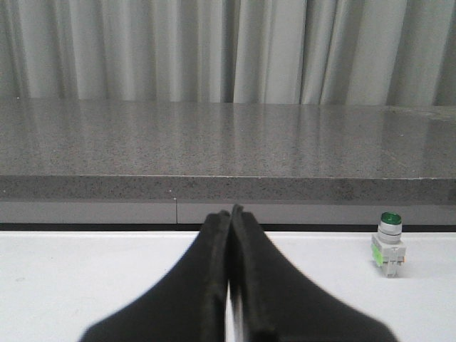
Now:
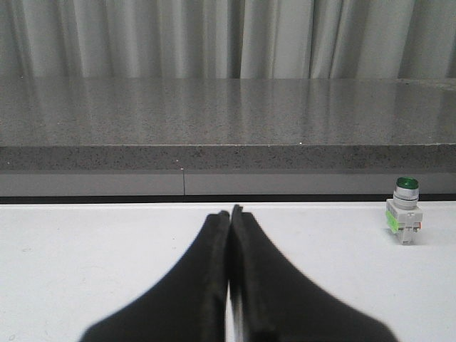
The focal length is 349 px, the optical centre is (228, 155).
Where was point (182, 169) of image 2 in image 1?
[174, 199]
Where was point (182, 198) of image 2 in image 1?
[174, 226]
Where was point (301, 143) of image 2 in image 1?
[290, 175]
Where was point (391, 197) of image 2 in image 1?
[376, 230]
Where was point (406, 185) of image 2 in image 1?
[389, 221]
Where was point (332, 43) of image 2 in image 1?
[322, 71]
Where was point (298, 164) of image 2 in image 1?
[287, 196]
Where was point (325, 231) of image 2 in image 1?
[313, 262]
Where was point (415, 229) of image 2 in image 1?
[398, 262]
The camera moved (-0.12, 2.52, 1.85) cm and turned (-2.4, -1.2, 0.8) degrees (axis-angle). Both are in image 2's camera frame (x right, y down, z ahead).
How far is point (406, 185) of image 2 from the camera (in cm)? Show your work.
Match in image 1: (389, 221)
Lens distortion: small
Corrected for the turn = (389, 221) rotated by (2.4, 1.2, -0.8) degrees = (398, 204)
Shift in y = 204 - 185 = 19 px
Pixels from centre = 204 - 155 = 49 px
Depth = (focal length * move down - pixels from centre * move ahead) / shift = (349 * 2.52 - 49 * 1.85) / 19 = (879.48 - 90.65) / 19 = 788.83 / 19 = 41.5 cm
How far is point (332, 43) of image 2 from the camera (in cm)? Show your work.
Match in image 1: (322, 71)
Lens distortion: small
Corrected for the turn = (322, 71) rotated by (2.4, 1.2, -0.8) degrees = (330, 53)
Shift in y = 53 - 43 = 10 px
Pixels from centre = 53 - 155 = -102 px
Depth = (focal length * move down - pixels from centre * move ahead) / shift = (349 * 2.52 - (-102) * 1.85) / 10 = (879.48 - (-188.7)) / 10 = 1068.18 / 10 = 106.8 cm
